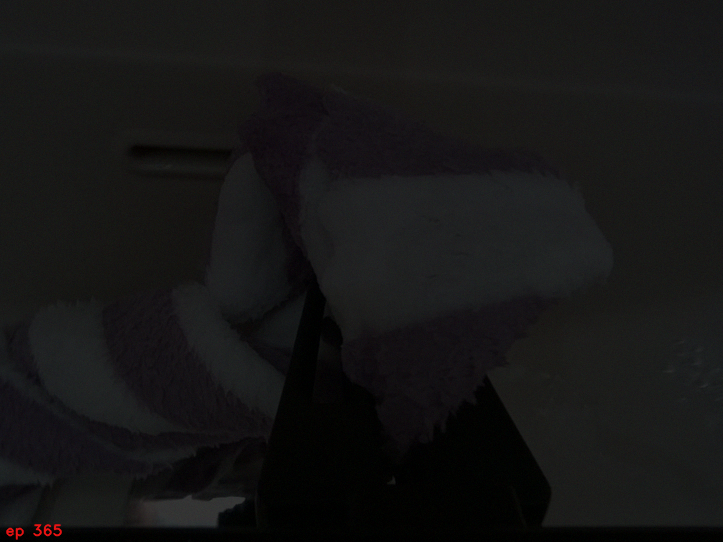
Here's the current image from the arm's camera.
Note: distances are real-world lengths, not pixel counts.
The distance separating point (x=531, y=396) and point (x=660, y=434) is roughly 5.1 centimeters.
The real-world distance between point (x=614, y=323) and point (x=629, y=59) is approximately 11.1 centimeters.
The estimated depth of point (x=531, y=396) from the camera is 21.9 centimeters.
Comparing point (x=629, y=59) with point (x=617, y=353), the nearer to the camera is point (x=629, y=59).
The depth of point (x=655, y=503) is 19.7 centimeters.
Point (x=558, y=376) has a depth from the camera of 22.1 centimeters.
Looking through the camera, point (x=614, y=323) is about 22.3 centimeters away.
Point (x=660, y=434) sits 20.8 centimeters from the camera.
